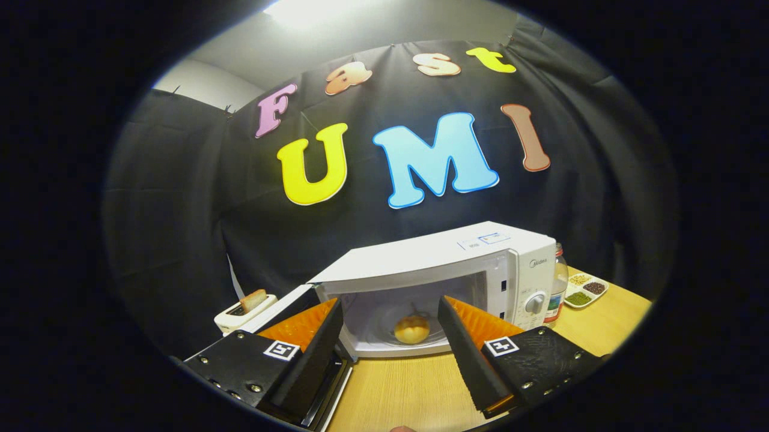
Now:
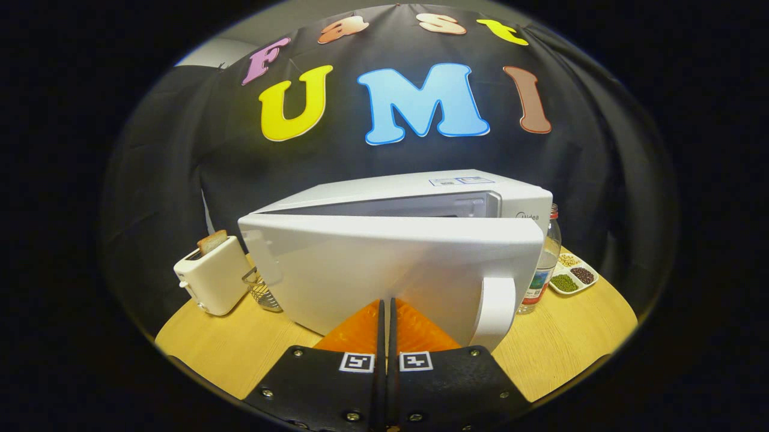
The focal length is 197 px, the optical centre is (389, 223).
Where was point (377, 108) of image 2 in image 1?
[395, 170]
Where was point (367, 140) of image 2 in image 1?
[390, 203]
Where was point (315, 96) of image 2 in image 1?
[335, 158]
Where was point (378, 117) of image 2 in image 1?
[398, 180]
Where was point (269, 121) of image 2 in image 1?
[292, 183]
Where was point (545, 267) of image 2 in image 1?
[558, 292]
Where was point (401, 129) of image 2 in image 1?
[420, 190]
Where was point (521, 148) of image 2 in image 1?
[526, 190]
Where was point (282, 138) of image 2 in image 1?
[308, 203]
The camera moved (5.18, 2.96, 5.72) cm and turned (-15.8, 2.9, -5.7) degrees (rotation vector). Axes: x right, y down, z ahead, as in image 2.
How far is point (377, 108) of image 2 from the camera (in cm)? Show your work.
In image 1: (395, 170)
Lens distortion: too large to triangulate
Depth ≈ 45.8 cm
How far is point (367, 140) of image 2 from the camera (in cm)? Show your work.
In image 1: (390, 203)
Lens distortion: too large to triangulate
Depth ≈ 49.9 cm
